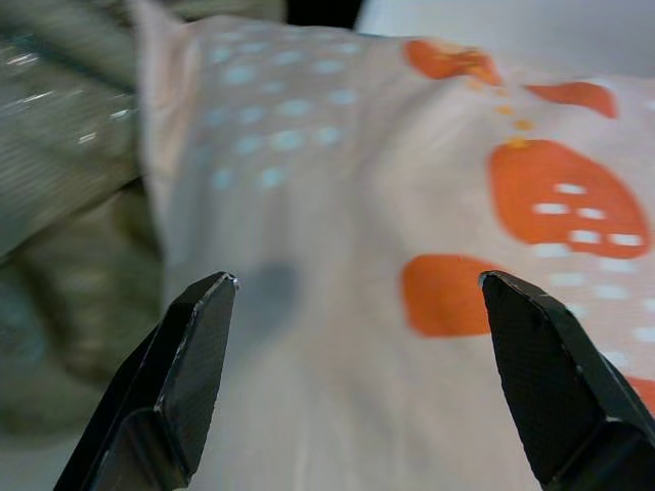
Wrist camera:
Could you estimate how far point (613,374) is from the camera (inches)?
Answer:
~2.8in.
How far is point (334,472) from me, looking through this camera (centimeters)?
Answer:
~16.7cm.
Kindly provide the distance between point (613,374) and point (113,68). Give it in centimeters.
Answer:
~29.9cm.
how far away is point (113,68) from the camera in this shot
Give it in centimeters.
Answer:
~26.5cm.
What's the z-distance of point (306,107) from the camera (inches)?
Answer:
~9.2in.
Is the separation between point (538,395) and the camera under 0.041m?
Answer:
No.
